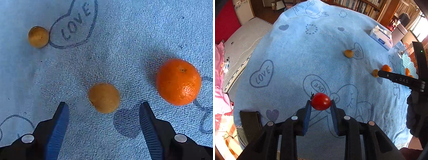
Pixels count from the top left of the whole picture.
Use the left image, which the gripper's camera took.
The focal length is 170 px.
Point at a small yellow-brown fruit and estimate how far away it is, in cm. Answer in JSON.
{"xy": [104, 98], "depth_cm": 13.9}
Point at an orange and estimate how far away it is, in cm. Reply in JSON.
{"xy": [178, 81], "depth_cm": 12.0}
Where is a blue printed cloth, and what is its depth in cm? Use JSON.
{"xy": [132, 7], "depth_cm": 18.1}
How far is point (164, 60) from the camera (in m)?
0.156
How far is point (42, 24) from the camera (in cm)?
21.0
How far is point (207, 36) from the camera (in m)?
0.148
